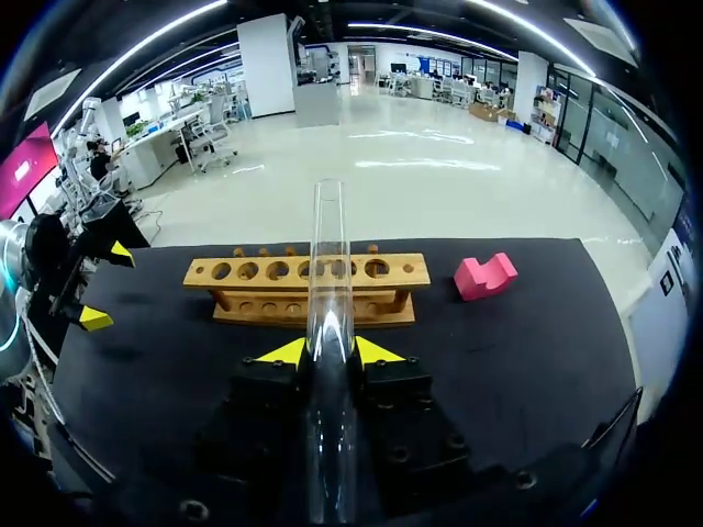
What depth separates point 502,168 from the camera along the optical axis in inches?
93.84

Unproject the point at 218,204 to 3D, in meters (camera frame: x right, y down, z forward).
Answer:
(-1.107, -0.476, 1.921)

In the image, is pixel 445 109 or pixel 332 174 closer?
pixel 332 174

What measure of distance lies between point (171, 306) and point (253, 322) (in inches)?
5.65

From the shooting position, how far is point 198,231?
166.6 centimetres

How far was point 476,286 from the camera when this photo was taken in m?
0.239

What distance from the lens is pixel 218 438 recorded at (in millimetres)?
46

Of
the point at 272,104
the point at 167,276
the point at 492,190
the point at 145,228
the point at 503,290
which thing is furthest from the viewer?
the point at 272,104

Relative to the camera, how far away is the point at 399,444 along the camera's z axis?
0.156ft

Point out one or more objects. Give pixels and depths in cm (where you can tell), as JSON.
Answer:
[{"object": "pink block", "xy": [486, 276], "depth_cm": 25.1}, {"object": "wooden rack", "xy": [258, 281], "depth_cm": 19.7}, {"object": "test tube", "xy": [326, 329]}]

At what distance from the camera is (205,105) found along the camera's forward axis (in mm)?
2780

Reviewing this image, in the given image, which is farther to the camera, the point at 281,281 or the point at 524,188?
the point at 524,188

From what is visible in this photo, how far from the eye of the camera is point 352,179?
82.38 inches

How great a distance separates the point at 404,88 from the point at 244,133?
4451mm

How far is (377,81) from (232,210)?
5.675 m

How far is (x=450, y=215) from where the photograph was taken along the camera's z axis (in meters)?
1.699

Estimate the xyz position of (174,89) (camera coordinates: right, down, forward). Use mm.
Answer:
(-3163, -3233, 2750)

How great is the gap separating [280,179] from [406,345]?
7.213ft
